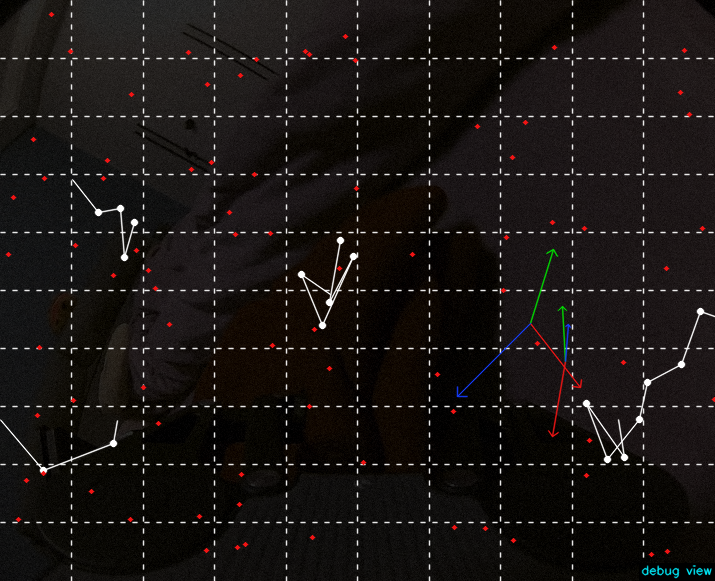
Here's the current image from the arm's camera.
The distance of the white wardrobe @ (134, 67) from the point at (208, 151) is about 0.856 m.
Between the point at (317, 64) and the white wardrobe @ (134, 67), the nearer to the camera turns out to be the point at (317, 64).
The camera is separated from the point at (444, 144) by 0.232 m.
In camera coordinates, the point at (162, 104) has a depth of 1.596 m.
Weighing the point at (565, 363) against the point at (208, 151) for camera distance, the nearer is the point at (565, 363).
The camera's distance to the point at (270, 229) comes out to 0.312 m.
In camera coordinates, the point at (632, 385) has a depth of 0.083 m.
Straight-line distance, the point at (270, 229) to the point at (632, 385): 0.309 m.
